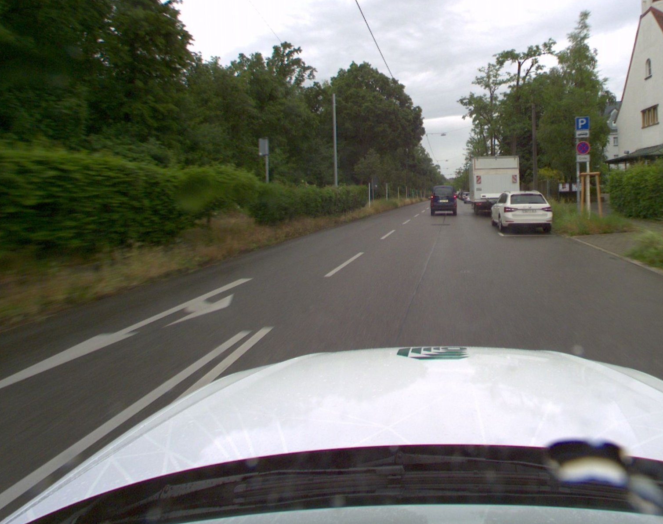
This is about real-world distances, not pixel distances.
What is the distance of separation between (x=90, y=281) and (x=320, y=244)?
6340mm

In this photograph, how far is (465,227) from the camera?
16.5 meters

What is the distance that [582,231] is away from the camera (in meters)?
12.0

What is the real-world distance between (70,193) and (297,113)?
31.2 meters

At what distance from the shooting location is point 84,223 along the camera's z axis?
809cm

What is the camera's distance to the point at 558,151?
3366cm

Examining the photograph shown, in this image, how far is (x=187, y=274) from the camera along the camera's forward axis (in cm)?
977

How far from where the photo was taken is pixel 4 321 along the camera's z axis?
659 centimetres

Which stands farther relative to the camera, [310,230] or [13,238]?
[310,230]

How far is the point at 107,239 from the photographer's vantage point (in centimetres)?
868

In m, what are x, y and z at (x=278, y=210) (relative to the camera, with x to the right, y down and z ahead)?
(-1.71, -1.85, 15.75)

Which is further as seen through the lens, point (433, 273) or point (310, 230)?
point (310, 230)

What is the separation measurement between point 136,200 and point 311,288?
4123 mm

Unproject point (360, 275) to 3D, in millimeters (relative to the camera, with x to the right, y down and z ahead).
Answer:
(595, 231, 7985)

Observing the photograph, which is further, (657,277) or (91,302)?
(91,302)

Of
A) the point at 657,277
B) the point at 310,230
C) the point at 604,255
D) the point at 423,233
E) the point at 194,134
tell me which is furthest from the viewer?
the point at 194,134

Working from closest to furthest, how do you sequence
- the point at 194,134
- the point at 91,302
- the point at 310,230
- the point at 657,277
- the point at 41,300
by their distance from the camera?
the point at 657,277, the point at 41,300, the point at 91,302, the point at 310,230, the point at 194,134

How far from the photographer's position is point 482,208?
24357 millimetres

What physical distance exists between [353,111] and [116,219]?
4531cm

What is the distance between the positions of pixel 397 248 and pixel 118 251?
604cm

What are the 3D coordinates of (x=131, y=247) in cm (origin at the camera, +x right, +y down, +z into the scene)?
(-375, -37, 951)

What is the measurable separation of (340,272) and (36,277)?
14.6 feet

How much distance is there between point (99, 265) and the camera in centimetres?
837
